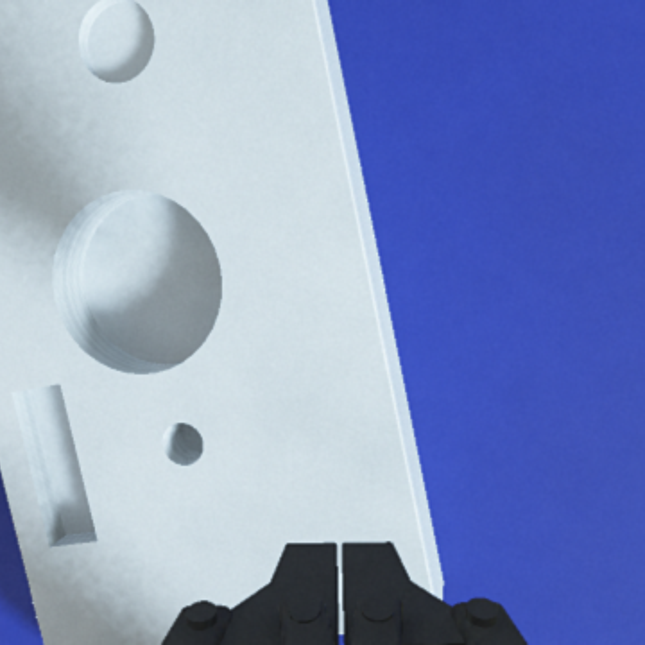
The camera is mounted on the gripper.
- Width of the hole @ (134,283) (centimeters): 4.8
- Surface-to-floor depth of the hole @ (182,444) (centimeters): 1.2
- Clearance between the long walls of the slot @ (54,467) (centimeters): 1.6
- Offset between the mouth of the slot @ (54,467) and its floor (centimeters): 0.8
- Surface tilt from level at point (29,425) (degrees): 87
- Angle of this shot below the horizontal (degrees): 76
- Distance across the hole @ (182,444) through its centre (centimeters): 1.2
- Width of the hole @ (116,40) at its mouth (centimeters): 2.1
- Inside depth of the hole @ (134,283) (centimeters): 1.5
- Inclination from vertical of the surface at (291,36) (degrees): 90
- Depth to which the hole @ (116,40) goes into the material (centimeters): 0.4
